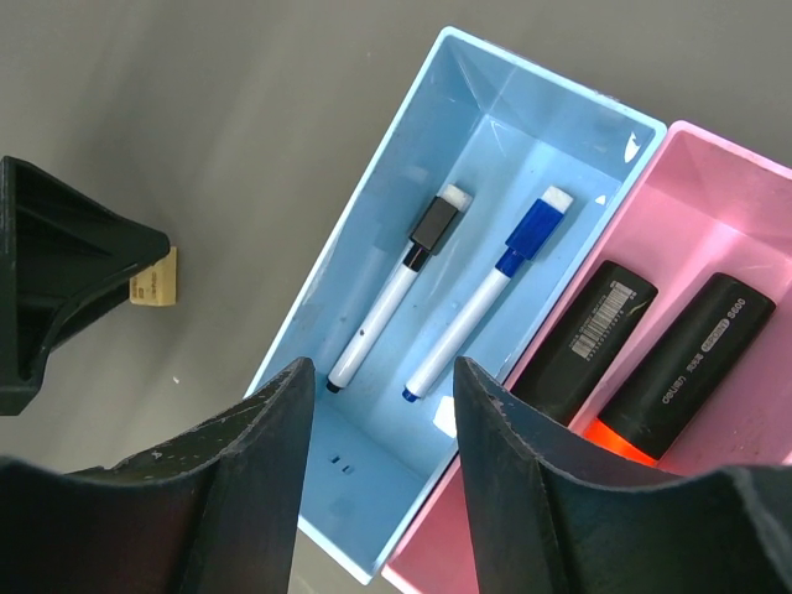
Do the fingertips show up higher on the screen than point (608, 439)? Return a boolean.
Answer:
true
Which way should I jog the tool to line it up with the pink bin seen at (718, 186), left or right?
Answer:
right
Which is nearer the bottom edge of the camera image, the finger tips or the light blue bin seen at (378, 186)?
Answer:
the finger tips
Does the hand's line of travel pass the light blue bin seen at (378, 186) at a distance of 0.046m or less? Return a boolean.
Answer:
true
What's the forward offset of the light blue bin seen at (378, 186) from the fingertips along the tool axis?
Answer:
59mm
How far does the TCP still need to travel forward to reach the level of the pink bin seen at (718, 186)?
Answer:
47mm
